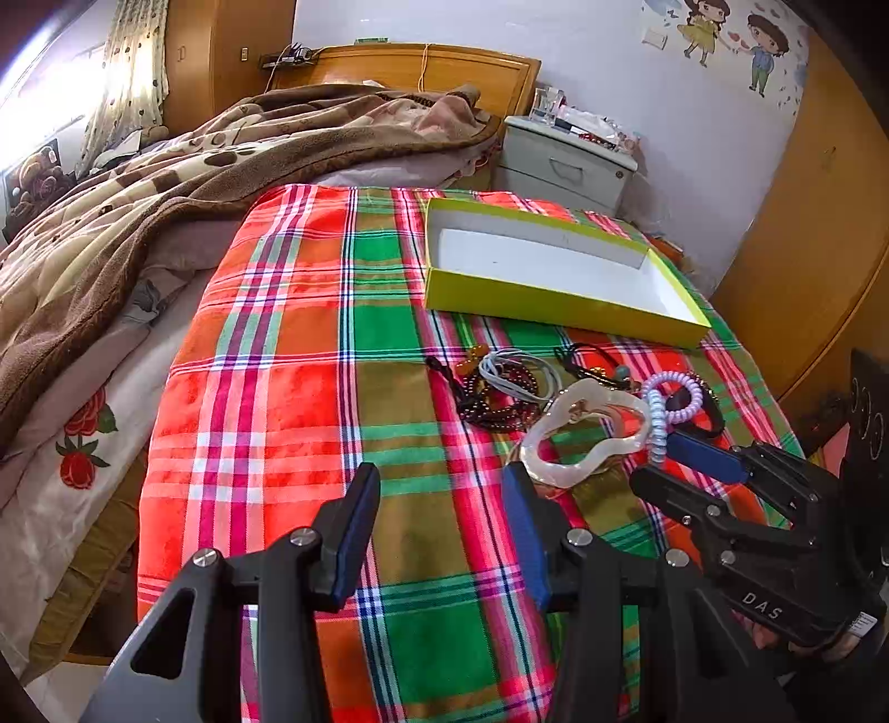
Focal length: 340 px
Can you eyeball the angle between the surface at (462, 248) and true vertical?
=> around 89 deg
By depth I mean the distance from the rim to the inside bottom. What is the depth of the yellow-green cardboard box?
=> around 30 millimetres
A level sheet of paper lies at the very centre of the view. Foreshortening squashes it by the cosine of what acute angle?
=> around 43 deg
